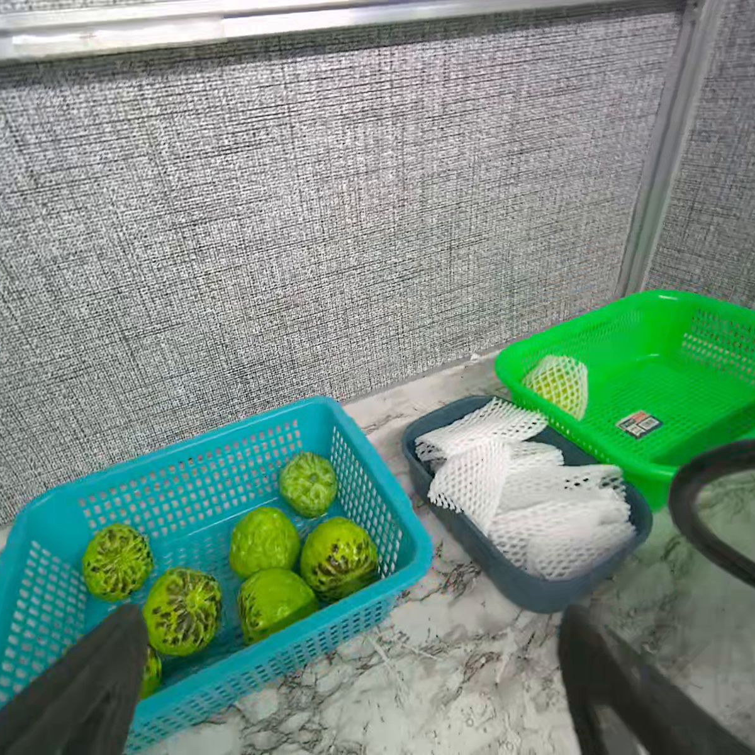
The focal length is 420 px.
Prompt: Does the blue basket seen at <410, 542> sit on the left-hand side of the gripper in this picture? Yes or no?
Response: No.

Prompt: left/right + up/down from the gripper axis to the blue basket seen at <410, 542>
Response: 0.057 m to the right; 0.179 m down.

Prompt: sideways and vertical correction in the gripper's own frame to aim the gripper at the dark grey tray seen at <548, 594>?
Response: 0.175 m to the right; 0.222 m down.

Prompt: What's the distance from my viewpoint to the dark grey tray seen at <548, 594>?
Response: About 0.358 m.

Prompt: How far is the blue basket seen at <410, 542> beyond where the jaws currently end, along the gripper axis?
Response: About 0.195 m.

